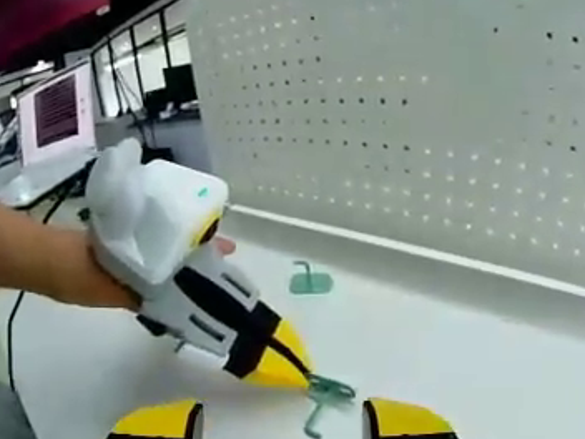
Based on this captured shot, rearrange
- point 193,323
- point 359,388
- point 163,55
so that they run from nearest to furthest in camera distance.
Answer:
point 193,323, point 359,388, point 163,55

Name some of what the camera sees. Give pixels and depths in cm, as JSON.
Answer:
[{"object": "lit monitor", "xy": [55, 115], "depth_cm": 72.6}]

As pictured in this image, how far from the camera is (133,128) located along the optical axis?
2.817 m

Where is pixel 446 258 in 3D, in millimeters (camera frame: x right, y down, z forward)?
(181, 44, 383)

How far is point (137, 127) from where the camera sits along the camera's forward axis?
9.060 ft

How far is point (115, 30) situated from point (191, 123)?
4.838 metres

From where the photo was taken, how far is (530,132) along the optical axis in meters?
0.270

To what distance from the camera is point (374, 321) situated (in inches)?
12.23

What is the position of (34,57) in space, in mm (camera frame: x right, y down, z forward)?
(-670, -442, 666)

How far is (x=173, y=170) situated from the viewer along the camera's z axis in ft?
0.630

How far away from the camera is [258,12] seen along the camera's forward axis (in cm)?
40.3

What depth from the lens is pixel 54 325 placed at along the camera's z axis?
13.67 inches

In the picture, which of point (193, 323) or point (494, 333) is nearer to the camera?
point (193, 323)

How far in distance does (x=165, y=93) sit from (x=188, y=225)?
9.564 feet

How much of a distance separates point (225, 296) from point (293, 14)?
33.7cm

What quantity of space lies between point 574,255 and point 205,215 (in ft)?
1.163

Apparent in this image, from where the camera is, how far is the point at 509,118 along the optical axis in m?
0.279

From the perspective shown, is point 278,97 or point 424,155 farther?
point 278,97
